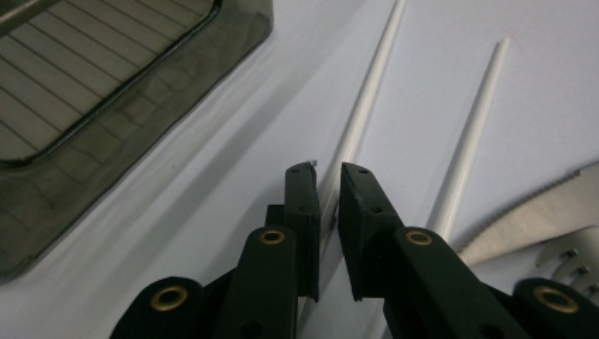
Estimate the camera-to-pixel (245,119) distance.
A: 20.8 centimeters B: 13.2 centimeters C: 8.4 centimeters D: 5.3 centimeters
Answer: B
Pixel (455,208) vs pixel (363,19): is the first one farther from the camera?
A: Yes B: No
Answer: B
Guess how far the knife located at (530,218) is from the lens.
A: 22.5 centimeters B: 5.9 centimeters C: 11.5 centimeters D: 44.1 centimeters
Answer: C
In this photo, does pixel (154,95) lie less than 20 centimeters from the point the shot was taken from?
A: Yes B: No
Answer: A
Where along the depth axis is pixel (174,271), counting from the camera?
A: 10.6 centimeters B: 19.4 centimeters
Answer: A
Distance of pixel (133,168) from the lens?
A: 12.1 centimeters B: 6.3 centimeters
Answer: A
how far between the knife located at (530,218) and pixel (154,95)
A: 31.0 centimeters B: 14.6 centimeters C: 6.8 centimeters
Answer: B
